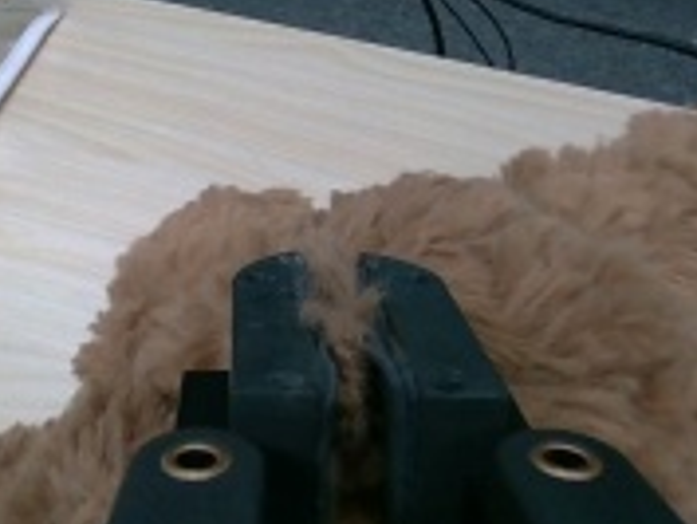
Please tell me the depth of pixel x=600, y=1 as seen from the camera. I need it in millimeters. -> About 1415 mm.
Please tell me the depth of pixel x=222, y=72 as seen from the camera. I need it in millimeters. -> About 460 mm.
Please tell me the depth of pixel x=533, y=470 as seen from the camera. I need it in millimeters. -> About 74 mm.
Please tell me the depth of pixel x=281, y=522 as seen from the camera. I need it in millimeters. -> About 81 mm.
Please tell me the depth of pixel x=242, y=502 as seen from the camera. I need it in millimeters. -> About 68 mm.
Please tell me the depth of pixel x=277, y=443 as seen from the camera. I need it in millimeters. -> About 81 mm.
